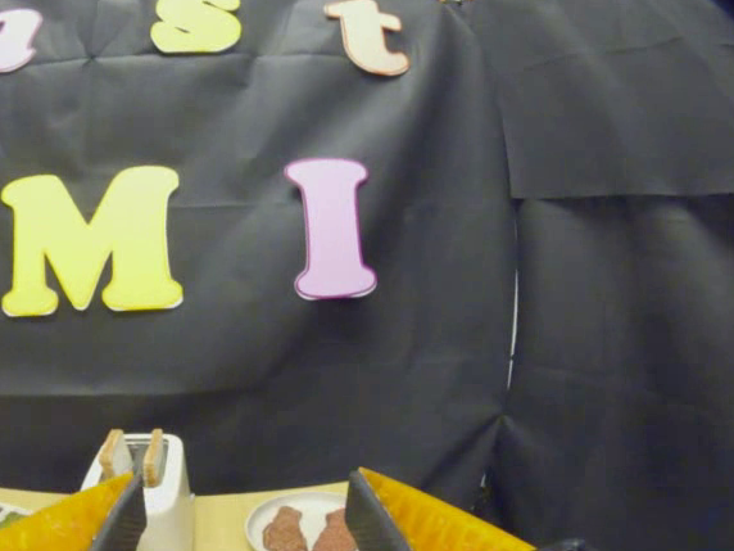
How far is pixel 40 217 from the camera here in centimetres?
59.5

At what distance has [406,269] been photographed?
89.5cm

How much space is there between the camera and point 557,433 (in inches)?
33.37

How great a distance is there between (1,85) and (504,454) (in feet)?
5.131

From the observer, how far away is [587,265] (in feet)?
2.775

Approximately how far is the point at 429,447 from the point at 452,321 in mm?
338

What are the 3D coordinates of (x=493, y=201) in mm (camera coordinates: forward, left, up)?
(983, -322, 209)

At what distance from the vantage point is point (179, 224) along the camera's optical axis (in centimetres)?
71.5

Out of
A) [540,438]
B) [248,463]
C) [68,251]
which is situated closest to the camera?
[68,251]

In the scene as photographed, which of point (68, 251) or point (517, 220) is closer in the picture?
point (68, 251)

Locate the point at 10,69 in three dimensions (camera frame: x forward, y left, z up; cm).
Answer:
(54.2, 69.9, 56.3)

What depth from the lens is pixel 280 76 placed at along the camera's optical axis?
2.660 feet

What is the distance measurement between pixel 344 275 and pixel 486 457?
685mm

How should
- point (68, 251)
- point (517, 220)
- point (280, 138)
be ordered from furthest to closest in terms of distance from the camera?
1. point (517, 220)
2. point (280, 138)
3. point (68, 251)

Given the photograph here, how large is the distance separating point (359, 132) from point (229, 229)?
0.379 meters

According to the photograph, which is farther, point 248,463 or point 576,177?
point 576,177

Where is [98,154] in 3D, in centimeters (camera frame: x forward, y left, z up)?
(65.0, 49.4, 28.8)

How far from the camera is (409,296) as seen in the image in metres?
0.897

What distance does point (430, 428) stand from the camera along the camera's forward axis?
90.9cm

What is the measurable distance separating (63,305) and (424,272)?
0.743 meters

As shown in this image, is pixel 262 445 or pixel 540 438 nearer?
pixel 262 445

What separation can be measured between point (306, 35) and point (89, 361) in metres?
0.963

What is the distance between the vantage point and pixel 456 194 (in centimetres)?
95.7
